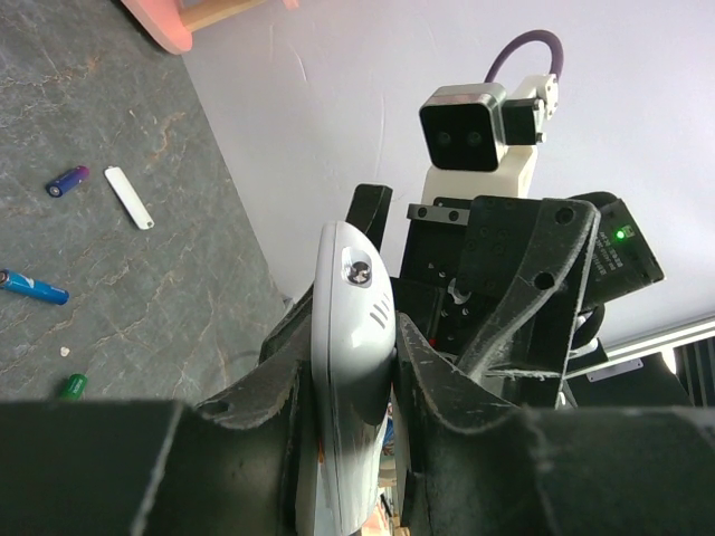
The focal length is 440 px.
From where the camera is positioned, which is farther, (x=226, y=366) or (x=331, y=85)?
(x=331, y=85)

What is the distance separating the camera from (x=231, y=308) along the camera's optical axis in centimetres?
54.7

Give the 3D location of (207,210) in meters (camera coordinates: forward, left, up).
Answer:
(0.573, 0.206, 0.077)

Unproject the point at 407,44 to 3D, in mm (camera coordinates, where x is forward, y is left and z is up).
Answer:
(685, -67, 354)

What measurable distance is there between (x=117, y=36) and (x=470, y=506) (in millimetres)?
596

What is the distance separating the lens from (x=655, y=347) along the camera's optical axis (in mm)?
808

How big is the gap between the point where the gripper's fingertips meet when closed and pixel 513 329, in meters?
0.061

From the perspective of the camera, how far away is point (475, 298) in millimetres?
231

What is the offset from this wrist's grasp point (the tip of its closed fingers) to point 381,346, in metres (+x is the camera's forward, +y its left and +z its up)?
(-0.050, -0.006, 0.002)

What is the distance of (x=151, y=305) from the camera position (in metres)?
0.386

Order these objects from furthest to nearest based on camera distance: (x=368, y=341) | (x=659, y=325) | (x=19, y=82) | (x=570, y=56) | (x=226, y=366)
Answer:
(x=659, y=325) → (x=570, y=56) → (x=226, y=366) → (x=19, y=82) → (x=368, y=341)

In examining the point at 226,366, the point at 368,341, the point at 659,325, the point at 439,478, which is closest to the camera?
the point at 439,478

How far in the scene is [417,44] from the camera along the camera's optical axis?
685 mm

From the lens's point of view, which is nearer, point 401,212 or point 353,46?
point 353,46

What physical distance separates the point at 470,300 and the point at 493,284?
20 millimetres

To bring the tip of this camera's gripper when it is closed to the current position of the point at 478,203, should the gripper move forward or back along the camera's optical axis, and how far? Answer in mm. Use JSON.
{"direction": "forward", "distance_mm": 75}

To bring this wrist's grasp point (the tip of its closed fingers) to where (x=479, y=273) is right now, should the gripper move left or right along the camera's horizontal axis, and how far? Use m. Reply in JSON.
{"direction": "right", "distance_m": 0.060}

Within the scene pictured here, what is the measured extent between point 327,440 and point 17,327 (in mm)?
247

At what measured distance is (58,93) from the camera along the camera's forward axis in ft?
1.164

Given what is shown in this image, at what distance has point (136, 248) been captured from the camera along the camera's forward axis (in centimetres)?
39.2

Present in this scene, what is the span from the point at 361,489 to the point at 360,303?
0.161ft

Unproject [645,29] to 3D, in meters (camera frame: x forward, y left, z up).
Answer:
(0.669, -0.433, 0.370)

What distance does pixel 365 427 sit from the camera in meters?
0.103

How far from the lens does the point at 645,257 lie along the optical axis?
245 millimetres

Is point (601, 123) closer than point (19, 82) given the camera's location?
No

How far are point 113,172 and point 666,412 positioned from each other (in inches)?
17.57

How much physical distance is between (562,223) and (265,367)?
14.5cm
